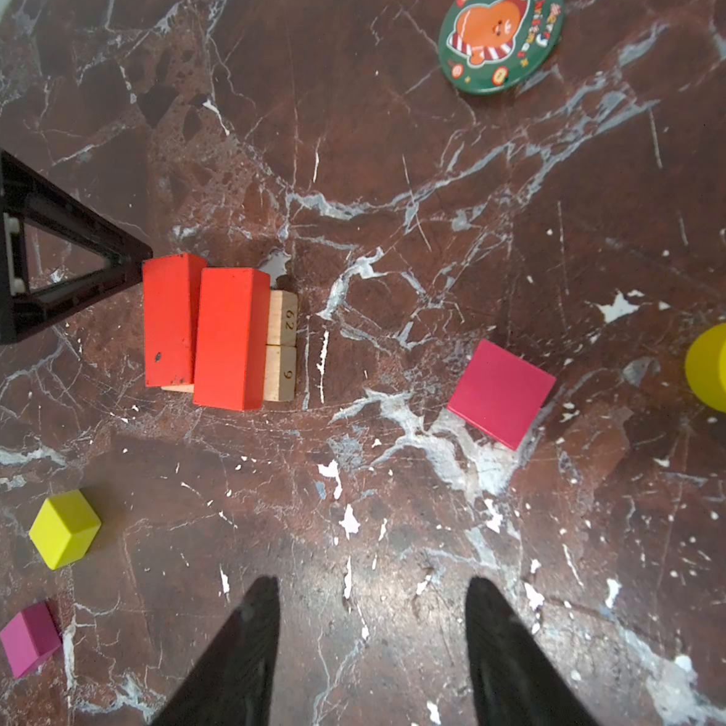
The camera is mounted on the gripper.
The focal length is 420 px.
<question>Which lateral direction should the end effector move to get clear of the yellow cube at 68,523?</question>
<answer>Right</answer>
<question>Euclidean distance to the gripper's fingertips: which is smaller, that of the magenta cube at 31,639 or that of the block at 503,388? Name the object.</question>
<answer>The block</answer>
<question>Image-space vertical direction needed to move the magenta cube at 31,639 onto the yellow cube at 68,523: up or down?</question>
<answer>Up</answer>
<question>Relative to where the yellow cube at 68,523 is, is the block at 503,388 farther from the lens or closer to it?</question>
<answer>Closer</answer>
